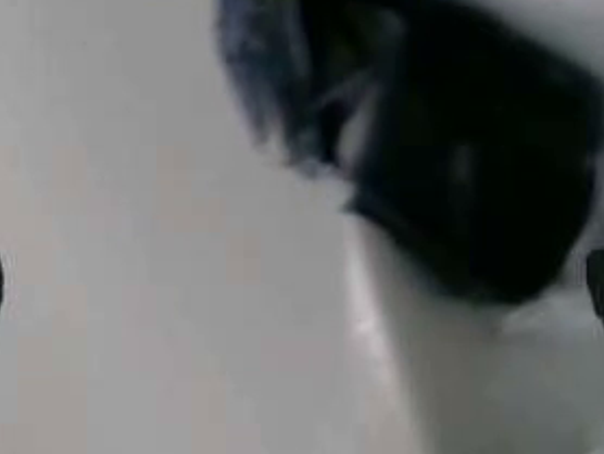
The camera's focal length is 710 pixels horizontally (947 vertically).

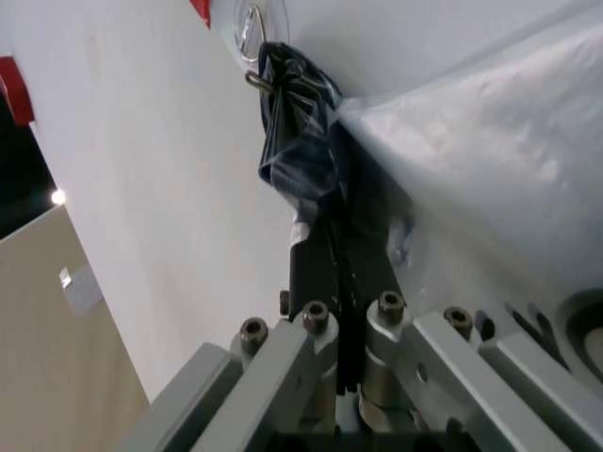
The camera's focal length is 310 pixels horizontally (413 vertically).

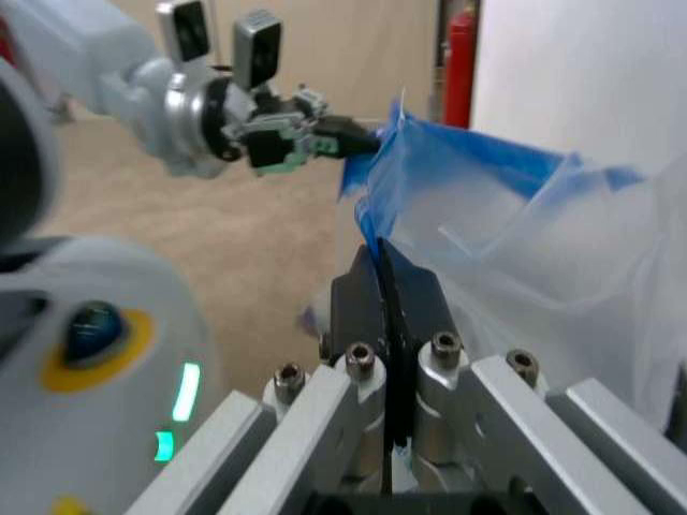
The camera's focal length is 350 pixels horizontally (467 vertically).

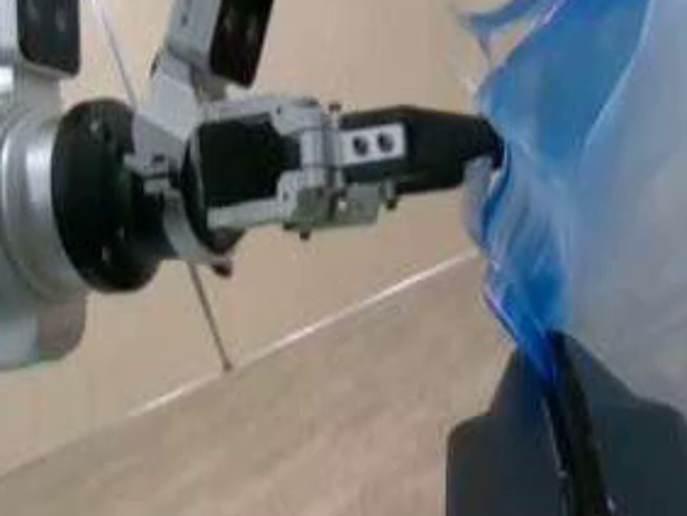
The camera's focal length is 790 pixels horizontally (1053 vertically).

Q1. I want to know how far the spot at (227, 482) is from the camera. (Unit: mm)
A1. 1465

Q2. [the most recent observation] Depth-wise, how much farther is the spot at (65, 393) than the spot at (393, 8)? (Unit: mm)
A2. 380

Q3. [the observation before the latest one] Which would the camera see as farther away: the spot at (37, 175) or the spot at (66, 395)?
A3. spot at (37, 175)

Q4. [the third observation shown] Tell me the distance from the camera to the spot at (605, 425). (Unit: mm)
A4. 65

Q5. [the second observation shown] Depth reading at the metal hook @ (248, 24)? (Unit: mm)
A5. 159

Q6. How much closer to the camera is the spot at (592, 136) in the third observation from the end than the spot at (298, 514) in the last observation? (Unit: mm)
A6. 1084

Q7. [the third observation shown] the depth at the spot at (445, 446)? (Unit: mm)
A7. 89

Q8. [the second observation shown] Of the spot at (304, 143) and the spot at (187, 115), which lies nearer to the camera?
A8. spot at (304, 143)

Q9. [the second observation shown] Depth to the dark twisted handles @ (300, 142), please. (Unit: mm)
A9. 121

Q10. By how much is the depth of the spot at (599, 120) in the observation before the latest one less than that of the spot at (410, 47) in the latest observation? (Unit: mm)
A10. 1684

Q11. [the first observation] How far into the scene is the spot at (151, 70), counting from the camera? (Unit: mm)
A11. 220

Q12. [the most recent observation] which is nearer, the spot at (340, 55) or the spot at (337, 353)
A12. spot at (337, 353)

